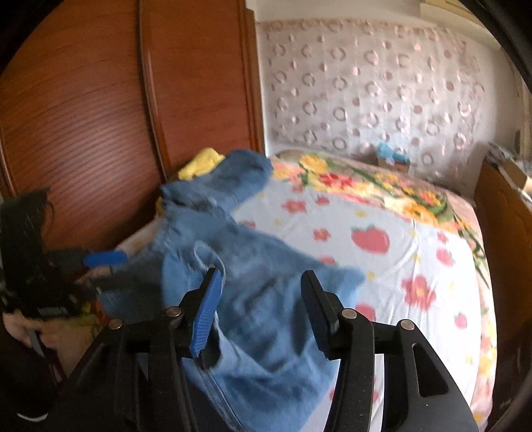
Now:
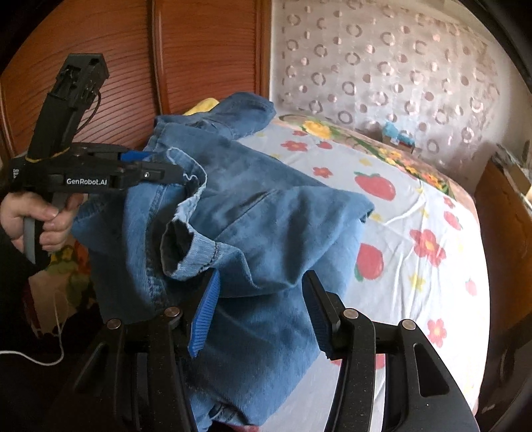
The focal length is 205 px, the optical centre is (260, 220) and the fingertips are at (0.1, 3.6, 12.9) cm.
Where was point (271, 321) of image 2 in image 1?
[284, 383]
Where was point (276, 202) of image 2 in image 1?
[283, 292]
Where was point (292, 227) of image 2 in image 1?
[296, 311]
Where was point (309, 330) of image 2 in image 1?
[311, 387]
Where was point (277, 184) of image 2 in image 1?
[282, 268]
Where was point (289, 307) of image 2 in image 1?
[296, 372]
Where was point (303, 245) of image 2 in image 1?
[306, 326]
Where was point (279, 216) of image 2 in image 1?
[286, 303]
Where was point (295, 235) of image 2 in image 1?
[299, 318]
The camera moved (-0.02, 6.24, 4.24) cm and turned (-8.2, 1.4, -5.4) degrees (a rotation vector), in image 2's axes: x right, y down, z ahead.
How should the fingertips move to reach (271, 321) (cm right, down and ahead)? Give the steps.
Match in image 1: (284, 383)
Lens distortion: too large to triangulate
Depth by eye ≈ 11.4 cm
Right of the camera ≈ 0.7 cm
Down from the camera ≈ 6.2 cm
From the fingertips = (right, down, depth) - fingertips = (0.7, 6.2, 11.4) - (0.1, 3.6, 12.9) = (0.6, 2.6, -1.5) cm
Between the fingers? no
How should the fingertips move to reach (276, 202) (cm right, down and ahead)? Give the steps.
Match in image 1: (283, 292)
Lens distortion: too large to triangulate
Depth by eye ≈ 17.4 cm
Right of the camera = (x - centre x) · depth / focal length = (276 - 260) · 17.4 / 205 = 1.4 cm
Down from the camera = (y - centre y) · depth / focal length = (202 - 220) · 17.4 / 205 = -1.5 cm
From the fingertips = (right, down, depth) - fingertips = (1.4, -1.5, 17.4) - (0.1, 3.6, 12.9) = (1.3, -5.1, 4.5) cm
Between the fingers? no
